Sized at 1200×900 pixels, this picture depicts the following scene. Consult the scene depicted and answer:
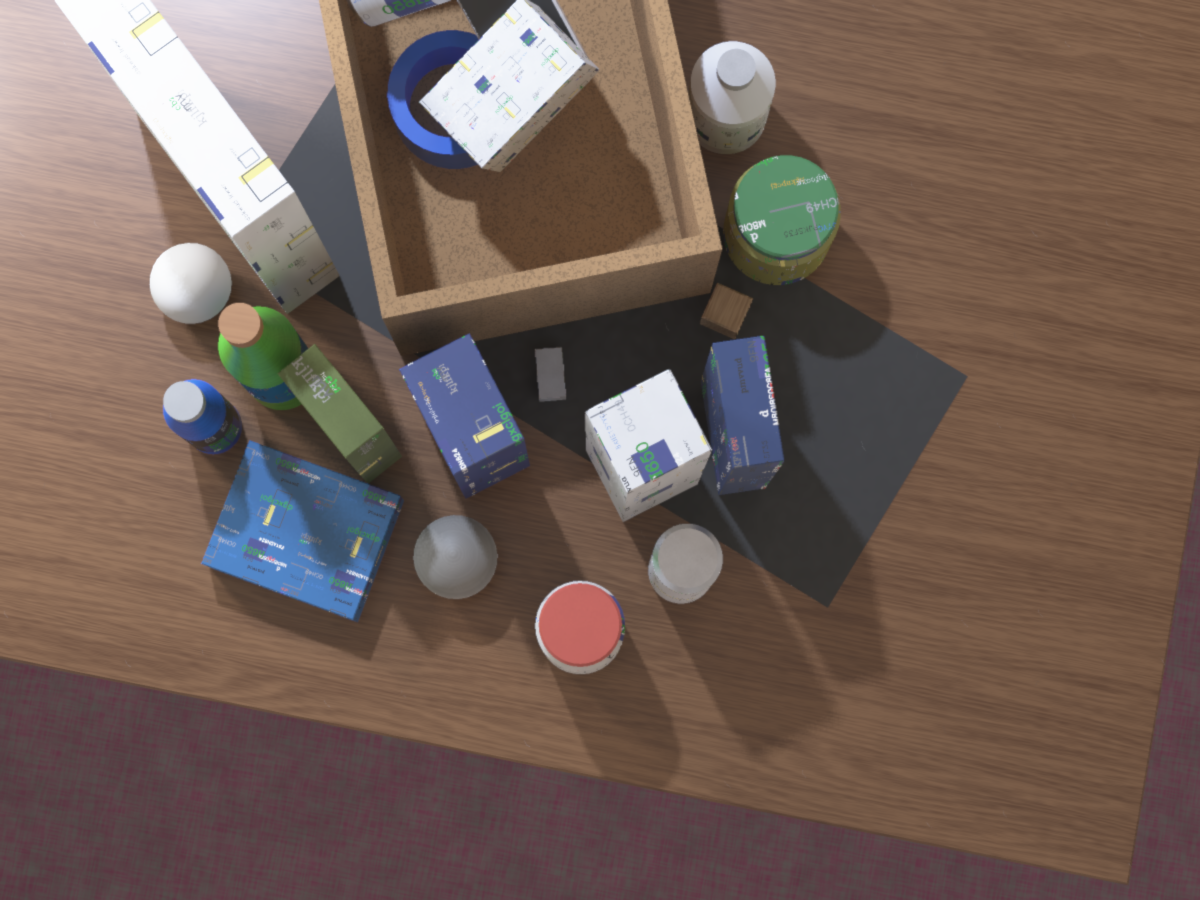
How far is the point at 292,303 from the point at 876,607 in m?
0.54

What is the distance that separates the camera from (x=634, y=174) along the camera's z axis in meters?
1.89

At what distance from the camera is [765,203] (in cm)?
179.1

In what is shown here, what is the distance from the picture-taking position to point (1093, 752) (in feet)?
6.03

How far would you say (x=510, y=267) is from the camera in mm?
1882

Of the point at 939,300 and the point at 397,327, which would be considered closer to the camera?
the point at 397,327

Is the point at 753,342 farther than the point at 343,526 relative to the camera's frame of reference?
No

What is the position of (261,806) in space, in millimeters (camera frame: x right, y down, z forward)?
(-398, 419, 2683)

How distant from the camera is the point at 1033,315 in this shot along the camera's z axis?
1.88m

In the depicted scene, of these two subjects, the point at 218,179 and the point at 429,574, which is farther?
the point at 429,574

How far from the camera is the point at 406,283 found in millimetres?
1880

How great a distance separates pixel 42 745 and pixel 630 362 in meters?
1.14

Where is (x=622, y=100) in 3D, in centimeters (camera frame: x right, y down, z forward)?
(1.9, -29.1, 190.0)

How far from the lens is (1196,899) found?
2.67 m

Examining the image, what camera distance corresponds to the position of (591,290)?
176.8 cm

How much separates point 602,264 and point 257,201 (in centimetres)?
27.1

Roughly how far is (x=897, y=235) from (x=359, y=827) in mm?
1136

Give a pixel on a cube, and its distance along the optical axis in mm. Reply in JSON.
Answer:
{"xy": [726, 311], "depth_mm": 1849}
